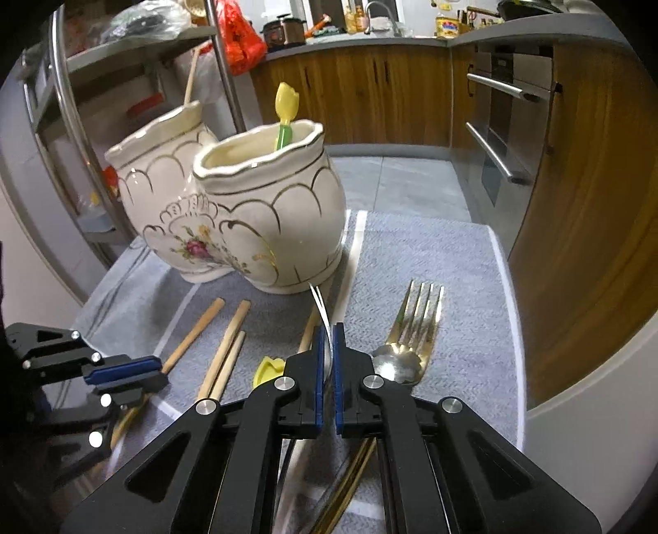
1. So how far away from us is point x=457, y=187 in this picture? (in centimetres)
115.7 centimetres
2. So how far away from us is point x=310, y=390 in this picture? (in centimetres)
7.9 centimetres
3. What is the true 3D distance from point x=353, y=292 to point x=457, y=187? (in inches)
50.0 inches
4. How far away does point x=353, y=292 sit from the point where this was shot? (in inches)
6.7 inches
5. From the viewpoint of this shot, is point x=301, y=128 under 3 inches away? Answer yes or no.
no
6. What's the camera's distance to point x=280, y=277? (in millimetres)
153 millimetres
